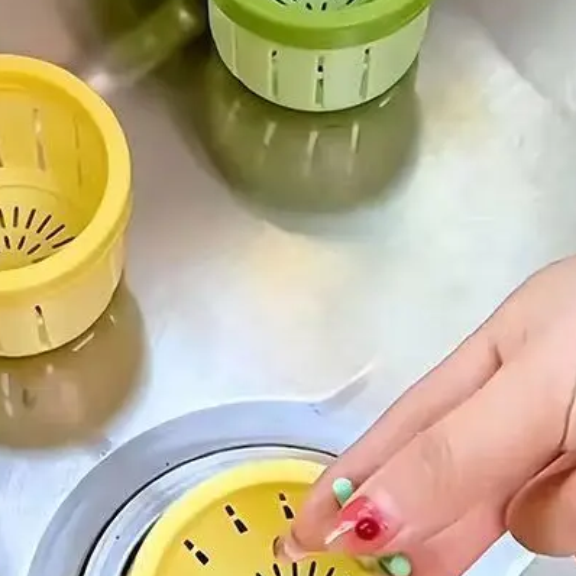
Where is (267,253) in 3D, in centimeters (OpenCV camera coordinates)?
(-1, -2, 81)

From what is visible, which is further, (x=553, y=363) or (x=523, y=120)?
(x=523, y=120)

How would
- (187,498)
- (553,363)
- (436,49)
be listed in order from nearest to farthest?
(553,363) → (187,498) → (436,49)

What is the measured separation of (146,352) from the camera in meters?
0.78

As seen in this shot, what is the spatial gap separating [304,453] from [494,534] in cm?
16

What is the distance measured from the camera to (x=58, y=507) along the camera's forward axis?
75 cm

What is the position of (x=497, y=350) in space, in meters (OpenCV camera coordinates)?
(0.07, 0.02, 0.58)

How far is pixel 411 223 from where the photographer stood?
82 centimetres

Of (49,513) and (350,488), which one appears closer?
(350,488)

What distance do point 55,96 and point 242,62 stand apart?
107mm

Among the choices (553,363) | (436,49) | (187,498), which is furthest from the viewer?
(436,49)

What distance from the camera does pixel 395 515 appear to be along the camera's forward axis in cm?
55

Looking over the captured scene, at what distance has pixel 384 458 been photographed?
587mm

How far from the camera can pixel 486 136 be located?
0.84 m

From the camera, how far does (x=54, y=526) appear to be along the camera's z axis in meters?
0.74

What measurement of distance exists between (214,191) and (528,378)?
0.30 meters

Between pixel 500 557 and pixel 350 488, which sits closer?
pixel 350 488

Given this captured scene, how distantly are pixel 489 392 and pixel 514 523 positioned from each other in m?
0.07

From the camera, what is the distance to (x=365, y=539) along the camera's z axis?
0.55 metres

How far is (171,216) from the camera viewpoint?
32.0 inches

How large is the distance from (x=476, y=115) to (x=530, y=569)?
23cm

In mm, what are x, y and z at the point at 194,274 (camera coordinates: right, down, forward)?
(-44, -7, 802)

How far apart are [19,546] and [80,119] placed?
0.62 feet
